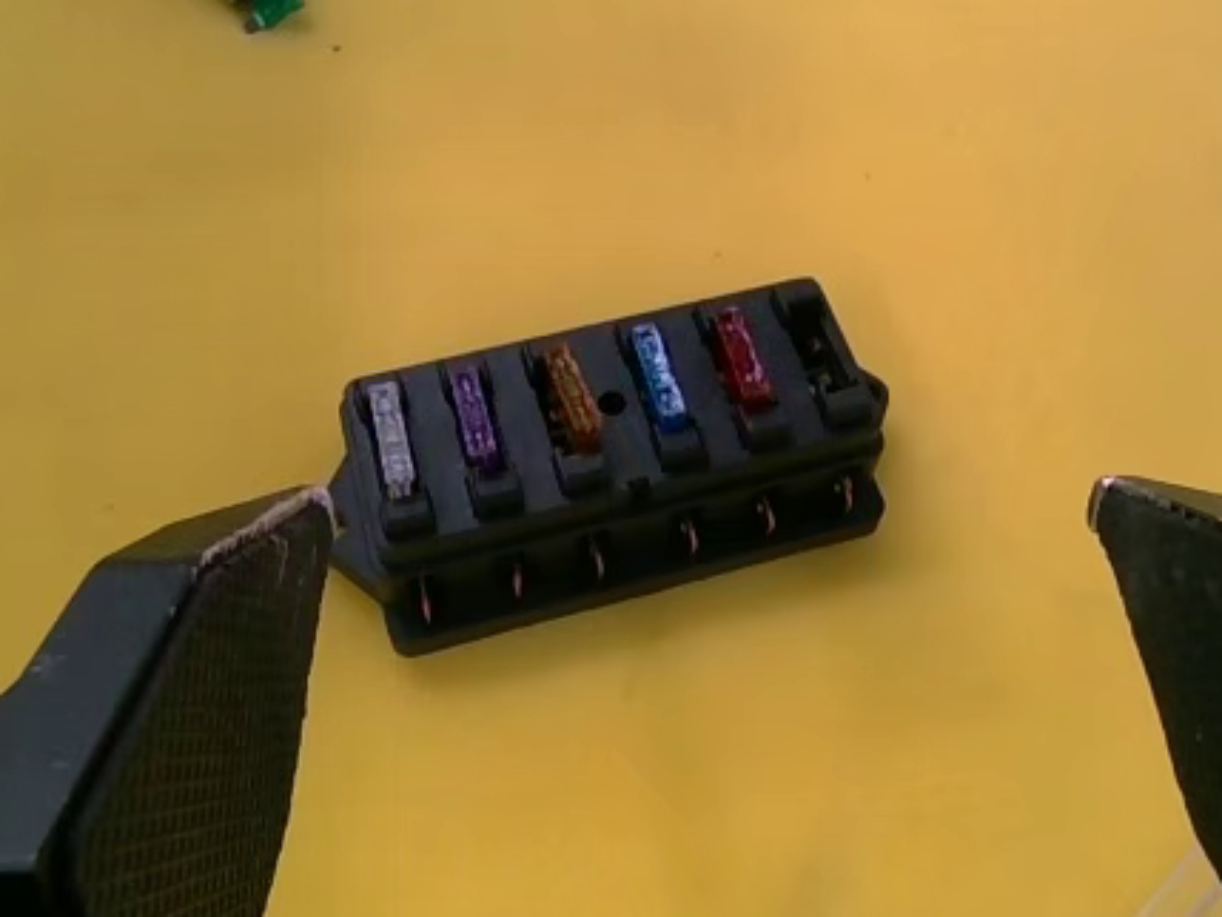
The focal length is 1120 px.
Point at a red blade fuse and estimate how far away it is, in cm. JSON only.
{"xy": [744, 377], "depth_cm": 19.2}
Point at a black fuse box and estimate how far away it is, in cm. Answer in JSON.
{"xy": [599, 496], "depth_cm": 18.3}
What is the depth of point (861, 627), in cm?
20.7
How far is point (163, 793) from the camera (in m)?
0.067
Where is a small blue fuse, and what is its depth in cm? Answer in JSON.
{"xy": [650, 348], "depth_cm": 19.6}
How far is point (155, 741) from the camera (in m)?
0.066
